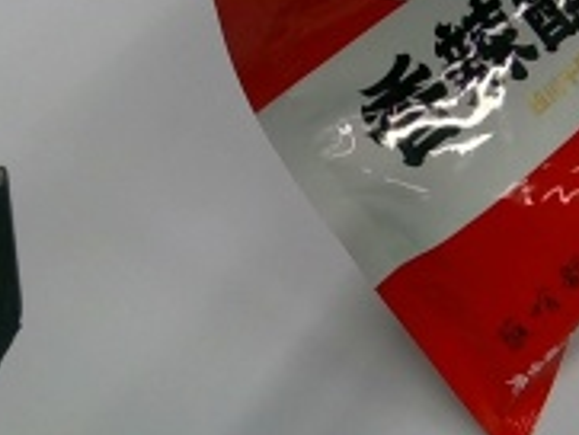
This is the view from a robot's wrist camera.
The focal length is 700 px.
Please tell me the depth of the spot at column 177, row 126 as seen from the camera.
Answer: Approx. 27.4 centimeters.
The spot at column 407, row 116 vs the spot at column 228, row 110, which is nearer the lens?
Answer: The spot at column 407, row 116.
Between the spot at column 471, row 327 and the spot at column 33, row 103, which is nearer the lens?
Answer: The spot at column 471, row 327.
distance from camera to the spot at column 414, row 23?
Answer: Approx. 17.8 centimeters.
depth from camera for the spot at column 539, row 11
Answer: Approx. 19.4 centimeters.
